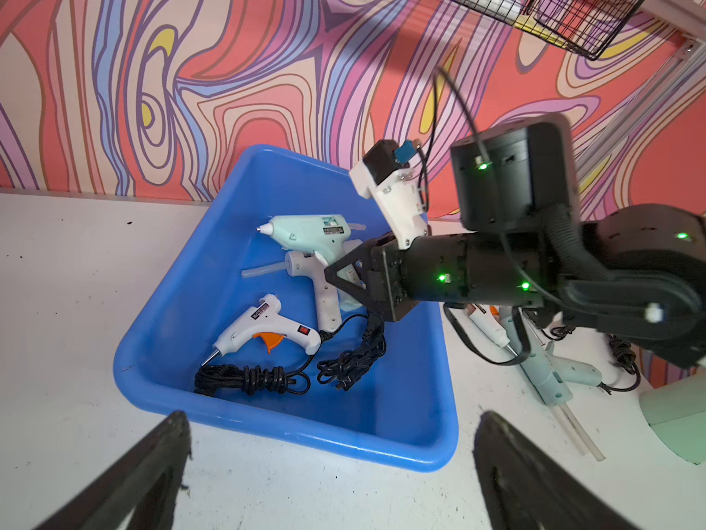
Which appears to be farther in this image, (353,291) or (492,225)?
(353,291)

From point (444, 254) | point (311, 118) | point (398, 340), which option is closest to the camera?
point (444, 254)

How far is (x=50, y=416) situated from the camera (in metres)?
0.280

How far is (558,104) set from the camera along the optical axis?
2.099 feet

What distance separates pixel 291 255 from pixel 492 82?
1.575ft

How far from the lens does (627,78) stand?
63.7 cm

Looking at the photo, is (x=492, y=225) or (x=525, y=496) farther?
(x=492, y=225)

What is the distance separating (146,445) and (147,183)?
55.2 centimetres

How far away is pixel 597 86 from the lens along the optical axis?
634mm

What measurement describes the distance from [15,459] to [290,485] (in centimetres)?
25.9

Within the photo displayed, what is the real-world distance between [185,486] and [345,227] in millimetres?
306

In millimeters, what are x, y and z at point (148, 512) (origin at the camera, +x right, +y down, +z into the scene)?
(-55, 62, 76)

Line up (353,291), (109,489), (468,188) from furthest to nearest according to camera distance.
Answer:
1. (353,291)
2. (468,188)
3. (109,489)

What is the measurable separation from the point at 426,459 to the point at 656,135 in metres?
0.801

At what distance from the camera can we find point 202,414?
0.726ft

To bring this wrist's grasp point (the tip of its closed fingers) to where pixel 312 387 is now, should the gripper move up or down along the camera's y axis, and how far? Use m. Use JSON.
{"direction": "down", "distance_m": 0.100}

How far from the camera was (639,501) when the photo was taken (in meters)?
0.447

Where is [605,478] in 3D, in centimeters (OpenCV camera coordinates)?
(35.5, 28.3, 45.1)

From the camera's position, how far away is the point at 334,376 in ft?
1.301

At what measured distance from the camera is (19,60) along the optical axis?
0.340 metres

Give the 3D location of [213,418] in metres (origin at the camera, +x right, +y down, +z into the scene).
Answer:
(-0.108, 0.111, 0.223)

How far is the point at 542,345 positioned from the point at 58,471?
2.320 ft

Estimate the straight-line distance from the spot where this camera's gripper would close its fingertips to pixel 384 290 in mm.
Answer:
192

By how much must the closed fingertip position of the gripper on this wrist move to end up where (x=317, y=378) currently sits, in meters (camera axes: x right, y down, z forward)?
(-0.040, 0.091, 0.295)

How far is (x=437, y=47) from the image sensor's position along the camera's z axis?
0.496 m

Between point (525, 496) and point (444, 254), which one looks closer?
point (525, 496)

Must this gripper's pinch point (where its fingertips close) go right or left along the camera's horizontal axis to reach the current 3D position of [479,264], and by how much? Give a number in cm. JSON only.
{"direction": "right", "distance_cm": 10.5}
